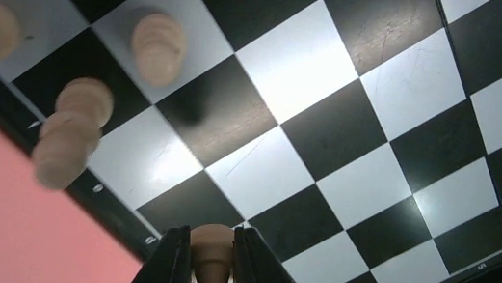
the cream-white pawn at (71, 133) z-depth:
9.1cm
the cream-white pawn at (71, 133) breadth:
1.4cm
